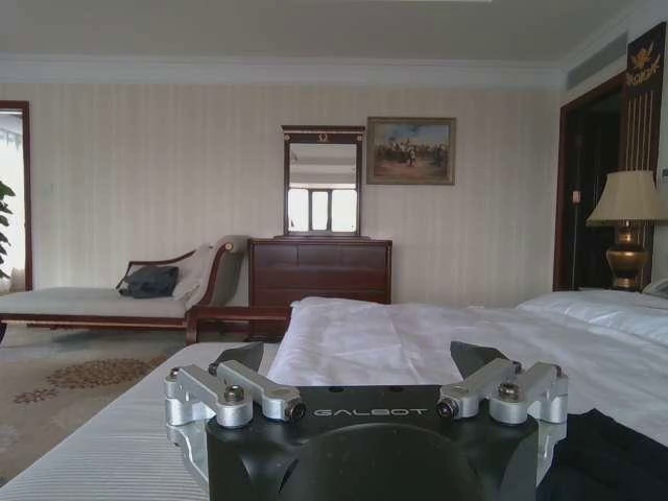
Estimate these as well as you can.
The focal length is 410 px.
| the dark fabric @ column 151, row 281 len (m) | 0.4 |
| the dark fabric @ column 151, row 281 measured width (m) | 0.3 |
